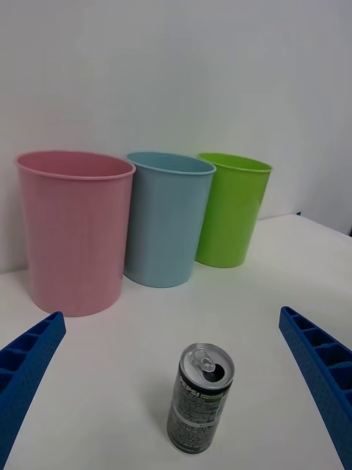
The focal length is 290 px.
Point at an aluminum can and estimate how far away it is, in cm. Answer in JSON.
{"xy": [199, 400], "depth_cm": 25.7}
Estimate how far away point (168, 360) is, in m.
0.398
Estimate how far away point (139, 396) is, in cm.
34.5
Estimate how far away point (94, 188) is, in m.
0.365
